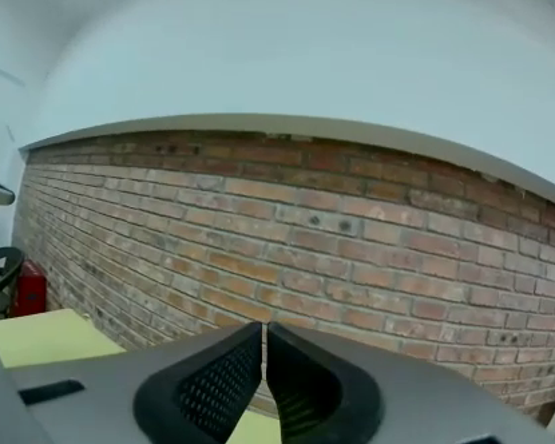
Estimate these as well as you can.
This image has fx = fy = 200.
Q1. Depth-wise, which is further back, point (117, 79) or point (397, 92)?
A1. Ranking point (117, 79) and point (397, 92) by depth, the farther comes out as point (117, 79).

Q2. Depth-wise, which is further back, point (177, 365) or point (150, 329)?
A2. Ranking point (177, 365) and point (150, 329) by depth, the farther comes out as point (150, 329).

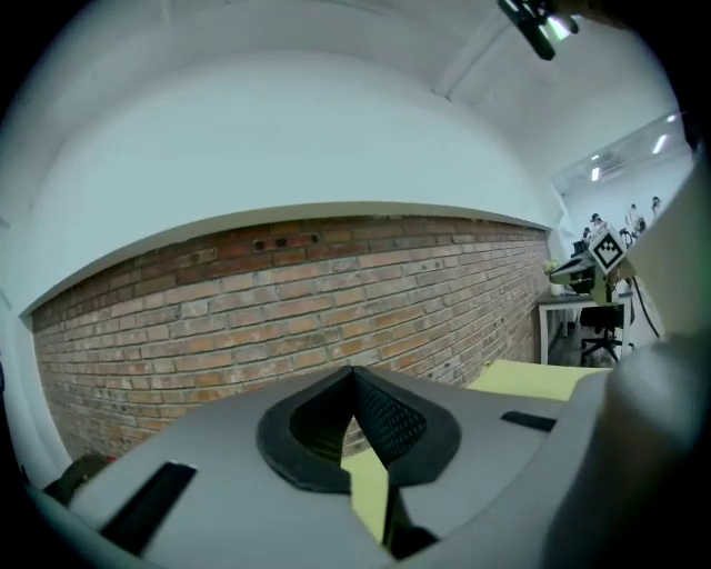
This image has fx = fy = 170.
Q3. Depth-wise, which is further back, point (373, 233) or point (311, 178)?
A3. Ranking point (373, 233) and point (311, 178) by depth, the farther comes out as point (373, 233).

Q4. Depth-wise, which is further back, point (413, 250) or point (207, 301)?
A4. Ranking point (413, 250) and point (207, 301) by depth, the farther comes out as point (413, 250).

